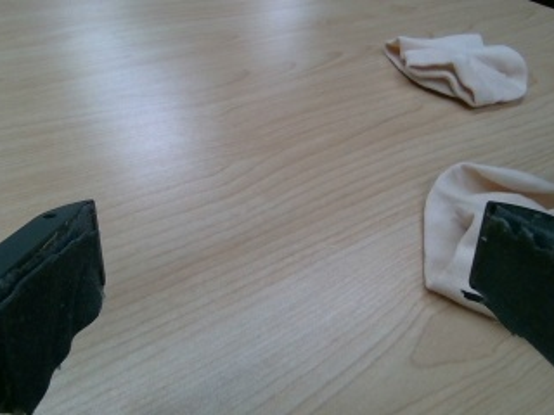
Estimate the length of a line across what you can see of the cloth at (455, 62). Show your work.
True span ≈ 10.4 cm
Edges: (395, 38), (525, 91)
Span in pixels = √((525 - 395)² + (91 - 38)²) = 140 px
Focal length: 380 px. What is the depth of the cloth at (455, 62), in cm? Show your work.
Depth = focal length · true span / span in pixels = 380 · 10.4 / 140 = 28.2 cm
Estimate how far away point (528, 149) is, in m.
0.237
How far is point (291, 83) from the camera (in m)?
0.278
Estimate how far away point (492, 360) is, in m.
0.138
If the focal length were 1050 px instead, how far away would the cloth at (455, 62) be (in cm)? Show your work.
Depth = focal length · true span / span in pixels = 1050 · 10.4 / 140 = 78.0 cm
